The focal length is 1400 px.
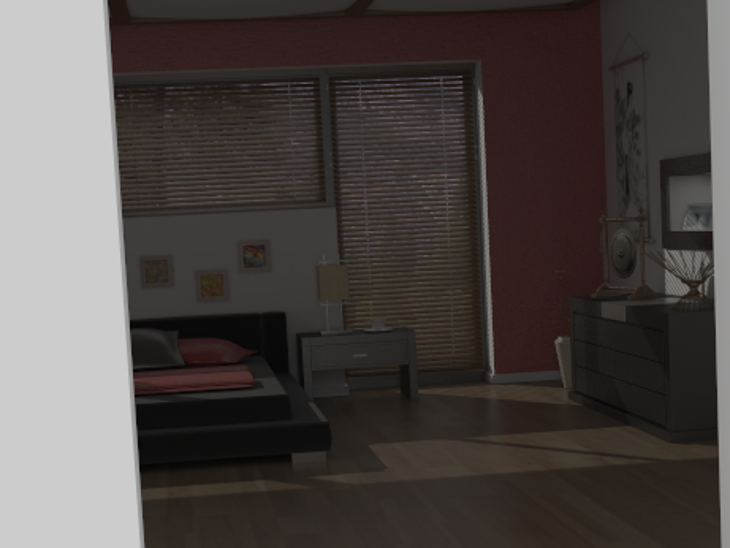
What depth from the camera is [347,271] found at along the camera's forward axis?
8663 millimetres

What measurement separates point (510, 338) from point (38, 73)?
6.90 metres

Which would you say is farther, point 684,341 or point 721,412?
point 684,341

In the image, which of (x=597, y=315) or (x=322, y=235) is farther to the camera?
(x=322, y=235)

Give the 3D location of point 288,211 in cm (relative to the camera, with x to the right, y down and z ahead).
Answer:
(-48, -39, 890)

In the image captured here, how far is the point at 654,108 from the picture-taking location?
827cm

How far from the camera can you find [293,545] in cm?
482

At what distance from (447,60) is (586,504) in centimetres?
447

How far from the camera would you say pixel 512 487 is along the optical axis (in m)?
5.67

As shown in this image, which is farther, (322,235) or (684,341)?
(322,235)

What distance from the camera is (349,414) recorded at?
26.6 ft

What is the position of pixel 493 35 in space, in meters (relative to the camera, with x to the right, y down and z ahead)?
(0.82, -1.52, 9.13)

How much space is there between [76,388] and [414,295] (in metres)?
6.81

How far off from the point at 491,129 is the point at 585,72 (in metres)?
0.72

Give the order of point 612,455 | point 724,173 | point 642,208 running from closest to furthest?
point 724,173, point 612,455, point 642,208

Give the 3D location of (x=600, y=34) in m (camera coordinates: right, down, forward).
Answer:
(1.53, -1.55, 9.23)

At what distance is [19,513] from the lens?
255 centimetres

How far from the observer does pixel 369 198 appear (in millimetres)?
9229

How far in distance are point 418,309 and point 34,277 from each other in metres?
6.86

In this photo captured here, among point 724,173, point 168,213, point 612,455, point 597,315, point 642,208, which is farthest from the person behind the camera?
point 168,213

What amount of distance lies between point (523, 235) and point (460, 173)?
1.98 feet

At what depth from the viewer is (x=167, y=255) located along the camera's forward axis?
8796 mm

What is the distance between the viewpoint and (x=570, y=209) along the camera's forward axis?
9237 mm
